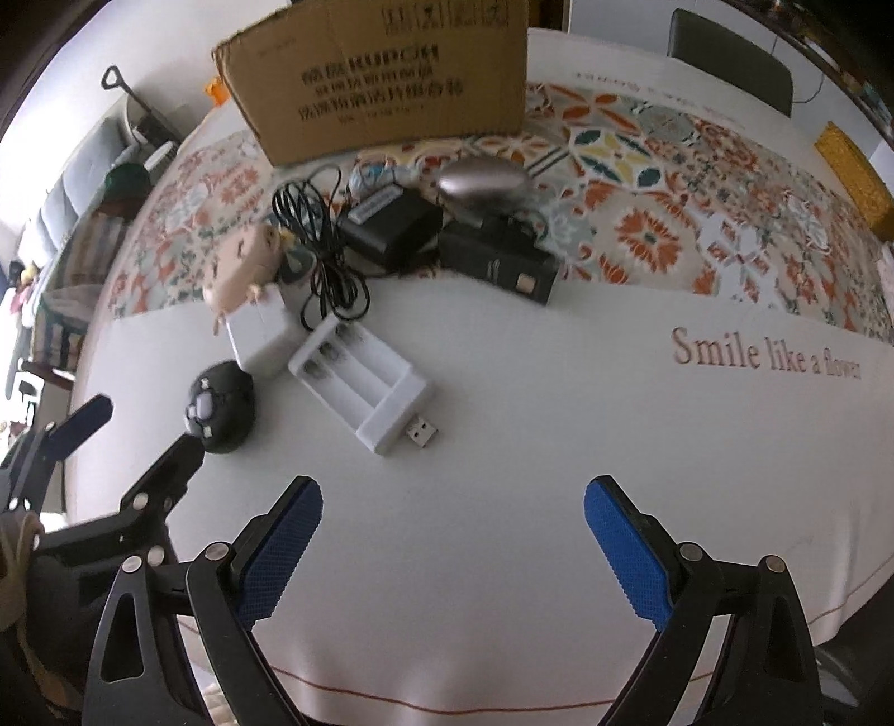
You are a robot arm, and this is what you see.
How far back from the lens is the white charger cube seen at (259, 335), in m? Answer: 0.171 metres, roughly.
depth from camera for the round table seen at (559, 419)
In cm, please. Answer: Approximately 17.2 centimetres.
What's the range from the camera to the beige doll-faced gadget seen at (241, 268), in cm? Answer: The camera is 17.4 centimetres from the beige doll-faced gadget seen at (241, 268).
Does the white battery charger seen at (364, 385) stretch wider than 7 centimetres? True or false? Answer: false
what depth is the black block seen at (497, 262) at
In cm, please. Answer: Looks like 17.5 centimetres.
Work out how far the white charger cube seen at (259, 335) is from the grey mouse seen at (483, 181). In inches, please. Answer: Close to 6.5 inches.
